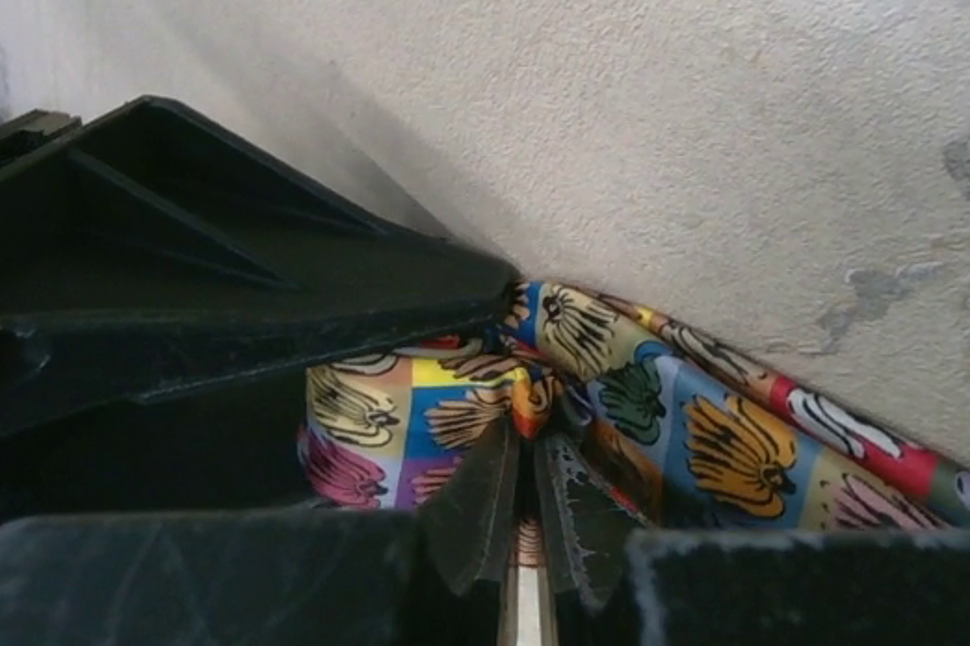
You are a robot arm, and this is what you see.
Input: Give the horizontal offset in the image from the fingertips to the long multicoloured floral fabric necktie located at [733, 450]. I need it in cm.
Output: My estimate is 2.9 centimeters right.
